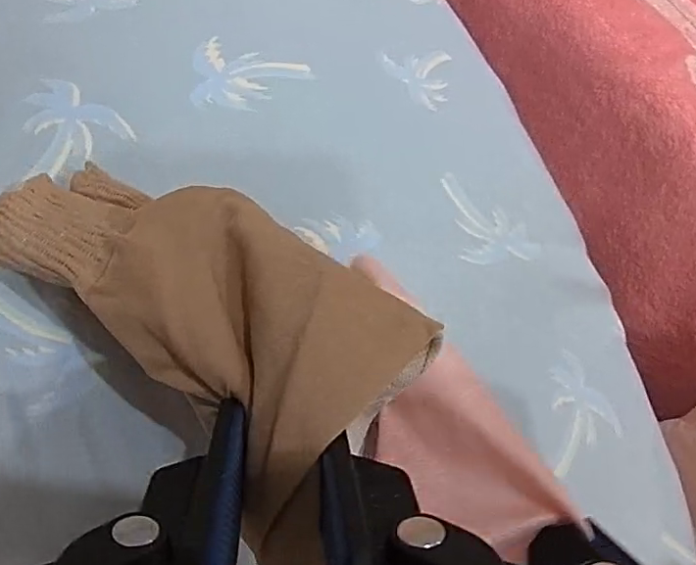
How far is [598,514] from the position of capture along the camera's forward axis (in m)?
0.199

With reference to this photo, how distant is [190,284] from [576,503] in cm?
16.0

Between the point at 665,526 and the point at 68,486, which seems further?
the point at 665,526

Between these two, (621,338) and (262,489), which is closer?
(262,489)

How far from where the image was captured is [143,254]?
0.124 m

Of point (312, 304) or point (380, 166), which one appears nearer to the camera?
point (312, 304)

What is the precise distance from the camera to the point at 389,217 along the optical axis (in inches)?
8.88

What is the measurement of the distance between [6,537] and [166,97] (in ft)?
0.528

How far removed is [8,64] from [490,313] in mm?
205

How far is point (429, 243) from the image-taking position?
227 millimetres

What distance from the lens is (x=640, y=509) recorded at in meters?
0.207

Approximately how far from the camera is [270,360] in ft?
0.367

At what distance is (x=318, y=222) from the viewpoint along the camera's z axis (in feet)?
0.691

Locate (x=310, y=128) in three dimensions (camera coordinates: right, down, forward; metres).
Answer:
(-0.014, -0.061, 0.232)

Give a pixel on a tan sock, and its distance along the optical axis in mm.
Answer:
[272, 308], 117 mm

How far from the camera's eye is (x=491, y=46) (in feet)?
1.219

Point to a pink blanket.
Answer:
(614, 93)

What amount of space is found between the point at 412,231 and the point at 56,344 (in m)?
0.134

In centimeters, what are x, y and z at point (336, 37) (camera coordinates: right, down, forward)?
(-0.4, -11.6, 27.0)
